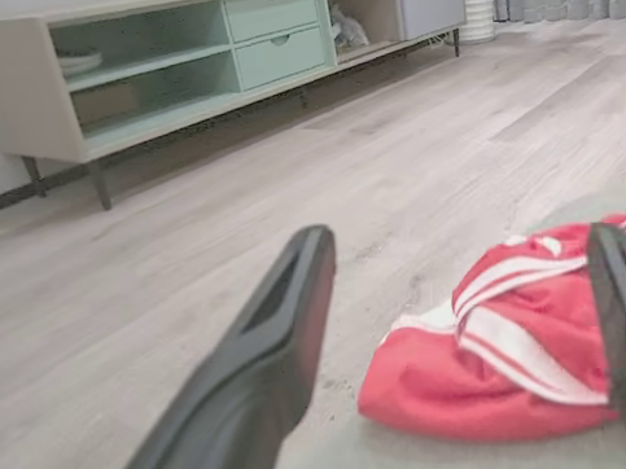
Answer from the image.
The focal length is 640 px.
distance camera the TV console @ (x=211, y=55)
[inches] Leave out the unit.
83.5
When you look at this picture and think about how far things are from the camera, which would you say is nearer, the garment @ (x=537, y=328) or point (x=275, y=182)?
garment @ (x=537, y=328)
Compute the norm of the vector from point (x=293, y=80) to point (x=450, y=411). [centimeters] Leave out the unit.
203.5
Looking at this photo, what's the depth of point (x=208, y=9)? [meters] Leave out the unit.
2.045
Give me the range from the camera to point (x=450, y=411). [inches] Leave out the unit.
11.4
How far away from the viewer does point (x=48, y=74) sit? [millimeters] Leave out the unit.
1687
